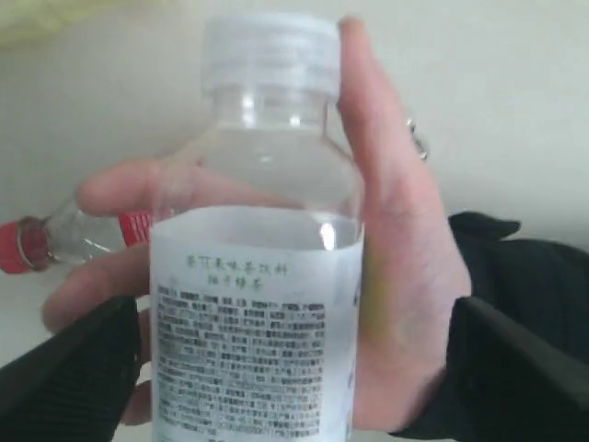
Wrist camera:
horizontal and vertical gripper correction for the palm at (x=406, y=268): Right 34 mm, up 6 mm.
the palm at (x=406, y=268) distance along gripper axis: 23 mm.
